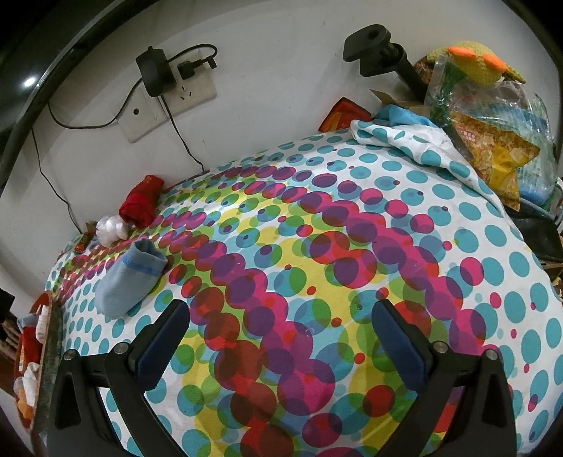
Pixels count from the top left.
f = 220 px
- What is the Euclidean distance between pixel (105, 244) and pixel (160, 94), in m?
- Estimated: 0.257 metres.
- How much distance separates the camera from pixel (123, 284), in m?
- Its depth is about 0.161 metres.
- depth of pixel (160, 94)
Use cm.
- Close to 20.5 centimetres.
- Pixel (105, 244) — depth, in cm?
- Around 28.1 centimetres.
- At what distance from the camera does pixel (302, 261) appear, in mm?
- Depth: 164 millimetres.
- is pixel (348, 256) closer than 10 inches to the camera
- yep
